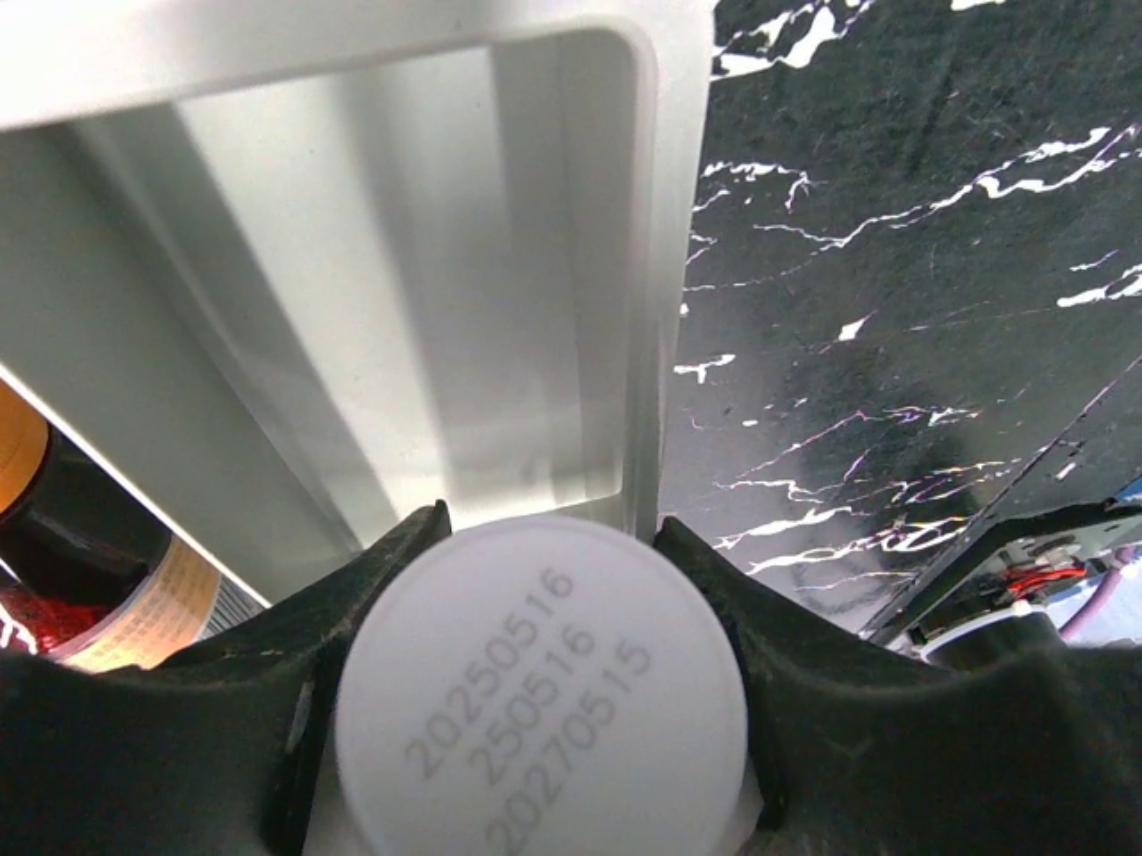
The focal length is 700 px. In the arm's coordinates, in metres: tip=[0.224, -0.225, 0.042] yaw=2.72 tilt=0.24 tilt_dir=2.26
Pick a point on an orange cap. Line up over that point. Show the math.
Orange cap: at (29, 453)
Spot straight below the gripper: (530, 439)
Offset right in the picture ≈ -0.074 m
Offset up in the picture ≈ 0.052 m
Picture right, in the arm's axes = (cos(yaw), sin(yaw)) = (cos(2.72), sin(2.72)) = (-0.912, 0.409)
Picture up, in the arm's axes = (-sin(yaw), cos(yaw)) = (-0.409, -0.912)
Move = offset right × picture right + offset up × picture up = -0.074 × (-0.912, 0.409) + 0.052 × (-0.409, -0.912) = (0.046, -0.078) m
Target = tip + move = (0.224, -0.225) + (0.046, -0.078) = (0.270, -0.303) m
Length of the move = √(0.046² + (-0.078)²) = 0.091 m
Already lined up (within 0.02 m)? 0.091 ≥ 0.02, so no
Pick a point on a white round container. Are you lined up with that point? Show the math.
White round container: at (541, 699)
Spot straight below the gripper: (530, 439)
Offset right in the picture ≈ -0.009 m
Offset up in the picture ≈ 0.063 m, after correcting for the viewing angle (in raw pixels, the point is below the landing spot)
Picture right, in the arm's axes = (cos(yaw), sin(yaw)) = (cos(2.72), sin(2.72)) = (-0.912, 0.409)
Picture up, in the arm's axes = (-sin(yaw), cos(yaw)) = (-0.409, -0.912)
Move = offset right × picture right + offset up × picture up = -0.009 × (-0.912, 0.409) + 0.063 × (-0.409, -0.912) = (-0.018, -0.061) m
Target = tip + move = (0.224, -0.225) + (-0.018, -0.061) = (0.206, -0.286) m
Length of the move = √((-0.018)² + (-0.061)²) = 0.064 m
Lined up (within 0.02 m)? 0.064 ≥ 0.02, so no
